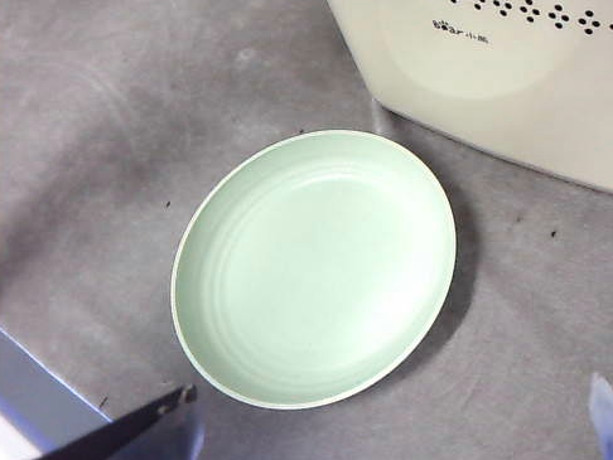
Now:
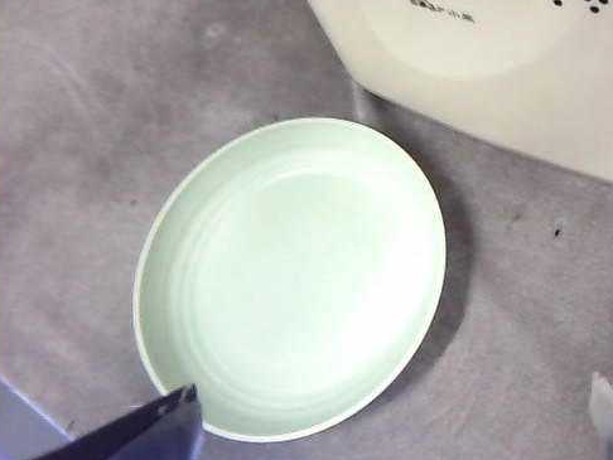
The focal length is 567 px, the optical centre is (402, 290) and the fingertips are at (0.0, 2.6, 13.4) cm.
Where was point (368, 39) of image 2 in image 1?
[393, 61]
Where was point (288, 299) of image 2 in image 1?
[310, 289]
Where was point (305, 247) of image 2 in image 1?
[327, 244]
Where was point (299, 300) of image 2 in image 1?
[321, 291]
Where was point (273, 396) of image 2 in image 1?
[295, 373]
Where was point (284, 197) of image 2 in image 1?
[308, 200]
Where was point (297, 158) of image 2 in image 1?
[320, 166]
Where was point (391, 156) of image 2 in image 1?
[407, 164]
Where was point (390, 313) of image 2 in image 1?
[404, 301]
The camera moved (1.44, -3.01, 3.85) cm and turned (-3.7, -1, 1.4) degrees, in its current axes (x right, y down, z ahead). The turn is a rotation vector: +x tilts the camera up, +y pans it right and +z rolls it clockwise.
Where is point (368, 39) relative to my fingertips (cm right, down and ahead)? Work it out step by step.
Same point in image 1: (393, 61)
Lens distortion: small
Without the rotation = (393, 61) rotated by (3.7, 1, -1.4) degrees = (397, 17)
Disparity in x = 397 − 368 = 29 px
Pixels from centre = 397 − 402 = -5 px
Depth = (focal length × move right − pixels from centre × move ahead) / disparity = (567 × 1.44 − (-5) × 3.85) / 29 = (816.48 − (-19.25)) / 29 = 835.73 / 29 = 28.8 cm
Right of the camera = (x − centre x) × depth / focal length = (368 − 402) × 28.8 / 567 = -1.7 cm
Down from the camera = (y − centre y) × depth / focal length = (39 − 290) × 28.8 / 567 = -12.7 cm
Offset = (right, down, depth) − fingertips = (-1.7, -12.7, 28.8) − (0.0, 2.6, 13.4) = (-1.7, -15.3, 15.4) cm
Between the fingers? no
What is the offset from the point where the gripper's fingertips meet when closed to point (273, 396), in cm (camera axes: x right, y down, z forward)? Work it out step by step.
Same point in image 1: (295, 373)
Lens distortion: small
Without the rotation = (295, 373) rotated by (3.7, 1, -1.4) degrees = (308, 338)
Disparity in y = 338 − 396 = -58 px
Pixels from centre = 338 − 290 = 48 px
Depth = (focal length × move down − pixels from centre × move ahead) / disparity = (567 × (-3.01) − 48 × 3.85) / (-58) = (-1706.67 − 184.8) / (-58) = -1891.47 / (-58) = 32.6 cm
Right of the camera = (x − centre x) × depth / focal length = (273 − 402) × 32.6 / 567 = -7.4 cm
Down from the camera = (y − centre y) × depth / focal length = (396 − 290) × 32.6 / 567 = 6.1 cm
Offset = (right, down, depth) − fingertips = (-7.4, 6.1, 32.6) − (0.0, 2.6, 13.4) = (-7.4, 3.5, 19.2) cm
Between the fingers? no
